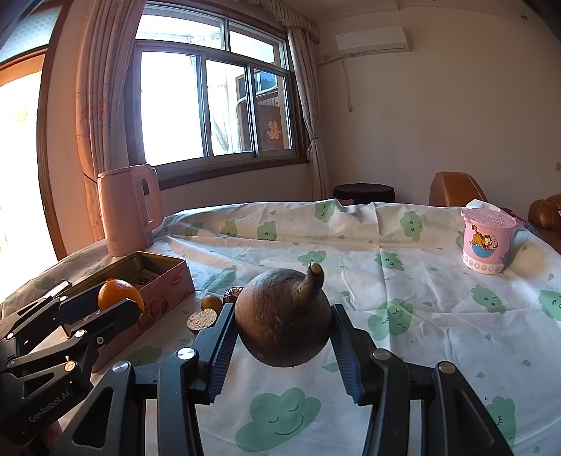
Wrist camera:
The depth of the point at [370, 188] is 2.03 meters.
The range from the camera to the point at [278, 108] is 2.21 meters.
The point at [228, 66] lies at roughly 1.60 meters from the camera.
